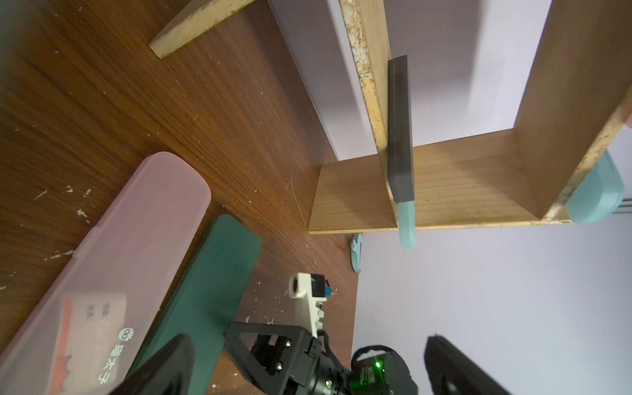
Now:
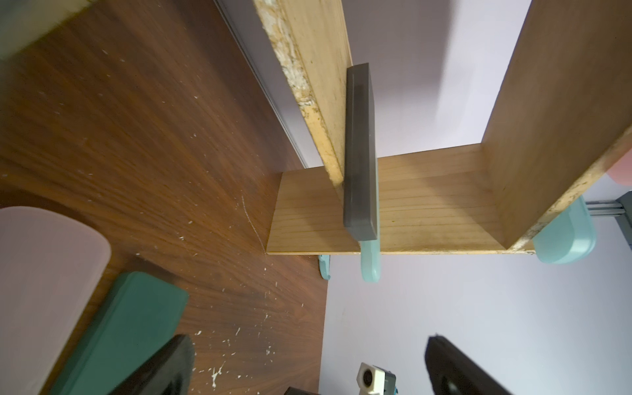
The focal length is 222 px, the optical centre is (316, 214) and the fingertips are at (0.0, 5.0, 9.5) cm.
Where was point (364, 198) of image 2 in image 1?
[405, 159]
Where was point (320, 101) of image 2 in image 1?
[374, 74]
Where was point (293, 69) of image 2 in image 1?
[359, 48]
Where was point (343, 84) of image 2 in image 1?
[386, 71]
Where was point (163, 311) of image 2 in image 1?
[241, 250]
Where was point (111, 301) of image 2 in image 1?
[207, 234]
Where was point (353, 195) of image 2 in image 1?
[395, 156]
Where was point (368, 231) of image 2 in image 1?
[408, 188]
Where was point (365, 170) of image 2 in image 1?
[405, 136]
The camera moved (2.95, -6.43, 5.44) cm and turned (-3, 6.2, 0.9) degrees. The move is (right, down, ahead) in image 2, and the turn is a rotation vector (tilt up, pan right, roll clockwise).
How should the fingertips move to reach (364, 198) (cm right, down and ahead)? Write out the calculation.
Match in image 1: (405, 159)
Lens distortion: small
Without the rotation = (405, 159) rotated by (3, -6.2, -0.9) degrees = (378, 148)
Shift in y = 148 - 198 = -50 px
Pixels from centre = 148 - 214 = -66 px
Depth = (focal length * move down - pixels from centre * move ahead) / shift = (222 * (-6.43) - (-66) * 5.44) / (-50) = (-1427.46 - (-359.04)) / (-50) = -1068.42 / (-50) = 21.4 cm
Right of the camera = (x - centre x) * depth / focal length = (364 - 316) * 21.4 / 222 = 4.6 cm
Down from the camera = (y - centre y) * depth / focal length = (198 - 214) * 21.4 / 222 = -1.5 cm
From the fingertips = (right, down, depth) - fingertips = (4.6, -1.5, 21.4) - (0.0, 5.0, 9.5) = (4.6, -6.5, 11.9) cm
Would the fingertips close on that exact spot? no
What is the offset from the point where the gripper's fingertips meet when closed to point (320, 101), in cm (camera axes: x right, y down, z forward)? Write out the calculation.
Match in image 1: (374, 74)
Lens distortion: small, but non-square pixels can throw off triangulation
Estimated depth: about 16.6 cm
Right of the camera: about 0.3 cm
Down from the camera: about -7.9 cm
From the fingertips = (right, down, depth) - fingertips = (0.3, -7.9, 16.6) - (0.0, 5.0, 9.5) = (0.3, -12.9, 7.1) cm
Would the fingertips close on that exact spot? no
